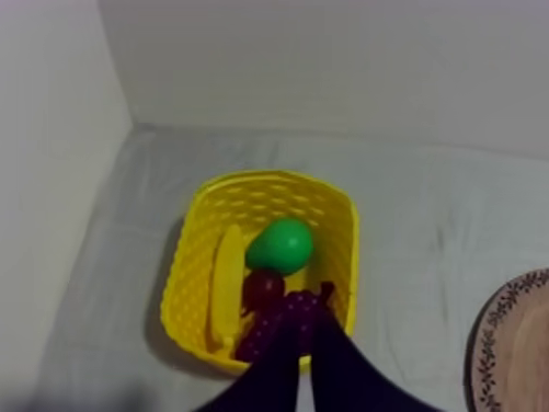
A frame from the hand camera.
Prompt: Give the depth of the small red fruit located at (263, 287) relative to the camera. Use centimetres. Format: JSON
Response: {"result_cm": 48.4}

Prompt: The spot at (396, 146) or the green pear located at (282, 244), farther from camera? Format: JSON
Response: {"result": "spot at (396, 146)"}

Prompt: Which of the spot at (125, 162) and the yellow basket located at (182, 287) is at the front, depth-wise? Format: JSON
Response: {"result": "yellow basket located at (182, 287)"}

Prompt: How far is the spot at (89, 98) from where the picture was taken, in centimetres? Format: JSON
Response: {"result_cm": 59.2}

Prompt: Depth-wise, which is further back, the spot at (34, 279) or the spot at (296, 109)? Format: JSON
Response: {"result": "spot at (296, 109)"}

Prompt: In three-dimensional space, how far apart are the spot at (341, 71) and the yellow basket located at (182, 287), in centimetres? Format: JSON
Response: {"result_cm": 39.1}

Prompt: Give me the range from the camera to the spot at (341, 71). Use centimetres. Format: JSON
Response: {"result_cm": 61.2}

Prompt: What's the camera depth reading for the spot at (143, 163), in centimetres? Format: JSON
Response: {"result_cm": 68.5}

